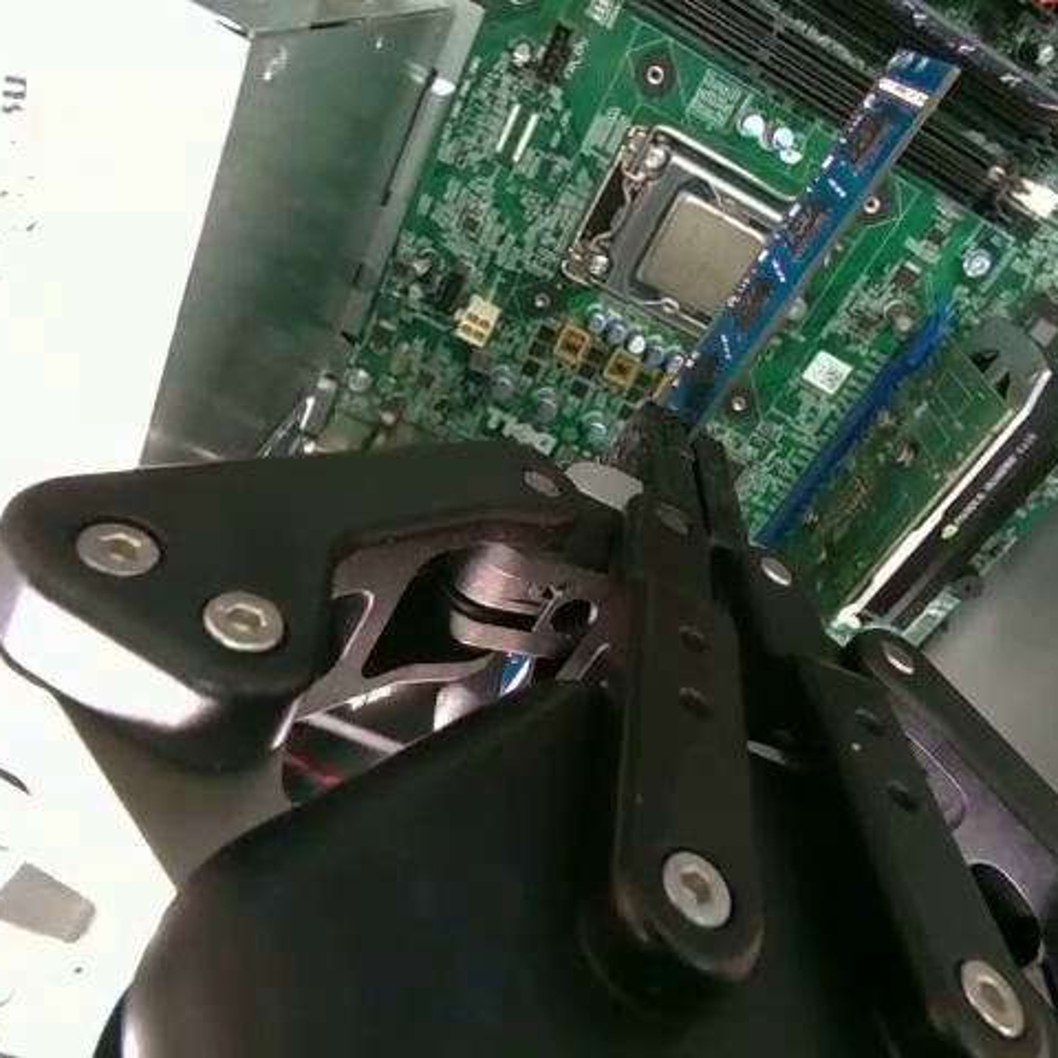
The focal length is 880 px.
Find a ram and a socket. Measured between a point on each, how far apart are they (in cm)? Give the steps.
Ram: at (807, 221), depth: about 17.4 cm
Socket: at (686, 221), depth: about 26.4 cm
Difference across the image: about 3.5 cm
Depth difference = 26.4 - 17.4 = 9.0 cm
Distance = sqrt(difference across the image^2 + depth difference^2) = sqrt(3.5^2 + 9.0^2) = 9.7 cm
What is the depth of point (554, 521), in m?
0.113
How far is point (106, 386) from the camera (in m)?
0.151
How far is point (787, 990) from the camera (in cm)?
6.9
